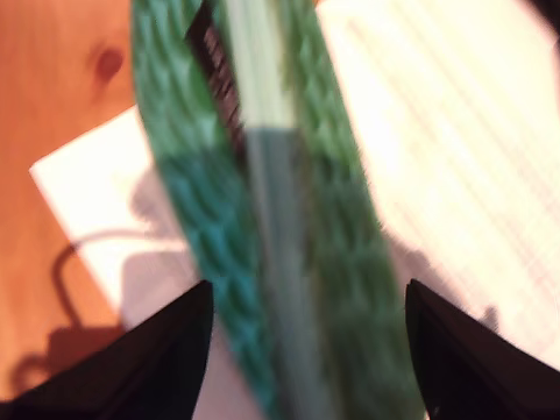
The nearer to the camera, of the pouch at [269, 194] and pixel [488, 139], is the pouch at [269, 194].
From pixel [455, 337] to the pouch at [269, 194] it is 4.5 cm.
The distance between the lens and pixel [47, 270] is 23.0 cm.
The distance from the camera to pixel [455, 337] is 9.9 cm.
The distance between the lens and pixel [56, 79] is 24.4 cm.
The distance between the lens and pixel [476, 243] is 24.0 cm.
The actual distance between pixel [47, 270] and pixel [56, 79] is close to 8.6 cm.
